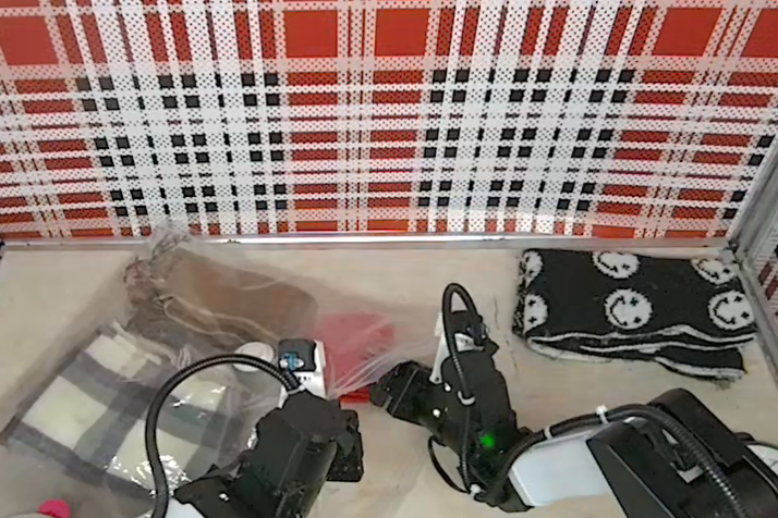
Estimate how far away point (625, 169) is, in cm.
119.6
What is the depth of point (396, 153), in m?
1.168
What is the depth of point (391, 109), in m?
1.115
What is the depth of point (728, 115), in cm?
111.0
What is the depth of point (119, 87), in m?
1.072
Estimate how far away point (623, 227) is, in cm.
127.0
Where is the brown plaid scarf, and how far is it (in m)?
(172, 288), 1.098 m
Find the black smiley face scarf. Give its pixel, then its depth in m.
(694, 312), 1.077 m
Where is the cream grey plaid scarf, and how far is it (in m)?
(97, 409), 0.969 m
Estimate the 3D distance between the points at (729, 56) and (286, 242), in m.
0.688
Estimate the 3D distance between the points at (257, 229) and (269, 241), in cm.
3.3
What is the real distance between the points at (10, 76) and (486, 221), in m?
0.724
